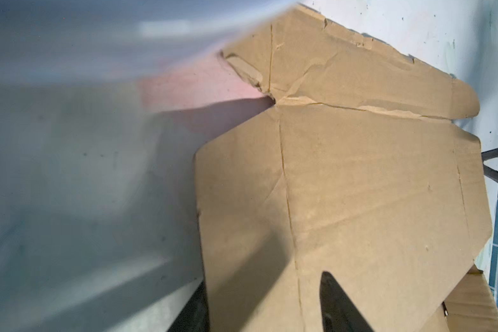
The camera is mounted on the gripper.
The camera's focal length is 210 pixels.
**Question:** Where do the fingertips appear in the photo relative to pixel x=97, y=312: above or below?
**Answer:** Above.

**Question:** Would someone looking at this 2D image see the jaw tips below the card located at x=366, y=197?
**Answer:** Yes.

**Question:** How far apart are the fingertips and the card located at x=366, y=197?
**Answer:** ~0.093 m.

